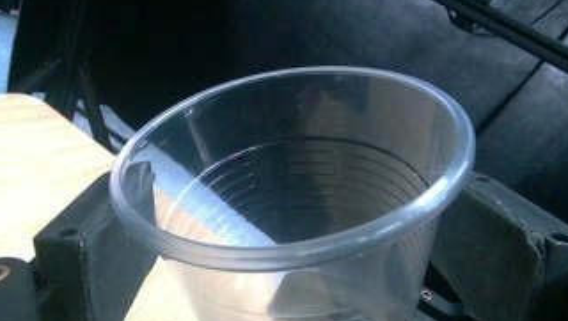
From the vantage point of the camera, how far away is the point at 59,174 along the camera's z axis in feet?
1.161

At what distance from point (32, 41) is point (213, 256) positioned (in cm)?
142.5

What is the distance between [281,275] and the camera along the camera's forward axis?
0.062 metres

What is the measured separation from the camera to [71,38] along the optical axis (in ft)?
3.927

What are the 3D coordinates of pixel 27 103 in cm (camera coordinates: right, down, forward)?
(-29.5, -6.6, 42.3)

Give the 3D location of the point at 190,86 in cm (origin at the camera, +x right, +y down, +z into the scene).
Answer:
(-30.7, -24.3, 125.4)

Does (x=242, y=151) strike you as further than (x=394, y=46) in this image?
No

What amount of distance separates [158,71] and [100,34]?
0.223 meters

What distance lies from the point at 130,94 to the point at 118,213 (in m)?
1.407

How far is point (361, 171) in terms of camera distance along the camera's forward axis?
11.9 centimetres

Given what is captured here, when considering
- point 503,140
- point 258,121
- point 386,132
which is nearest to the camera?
point 386,132

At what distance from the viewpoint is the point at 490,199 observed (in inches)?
3.32

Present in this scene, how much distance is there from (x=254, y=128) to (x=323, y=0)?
102.0cm

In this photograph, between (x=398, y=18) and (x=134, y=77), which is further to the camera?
(x=134, y=77)

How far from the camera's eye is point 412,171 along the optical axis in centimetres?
9.7

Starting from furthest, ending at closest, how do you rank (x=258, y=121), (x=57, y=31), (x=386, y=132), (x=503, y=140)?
1. (x=57, y=31)
2. (x=503, y=140)
3. (x=258, y=121)
4. (x=386, y=132)

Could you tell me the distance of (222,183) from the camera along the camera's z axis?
127 millimetres

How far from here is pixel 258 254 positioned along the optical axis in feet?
0.194

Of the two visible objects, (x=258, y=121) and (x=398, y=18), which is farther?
(x=398, y=18)

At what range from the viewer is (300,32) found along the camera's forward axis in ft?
3.575

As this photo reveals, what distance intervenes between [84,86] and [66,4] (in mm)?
257

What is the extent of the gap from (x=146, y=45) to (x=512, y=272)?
4.521 ft

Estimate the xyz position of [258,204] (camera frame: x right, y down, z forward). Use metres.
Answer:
(-0.010, 0.016, 0.140)
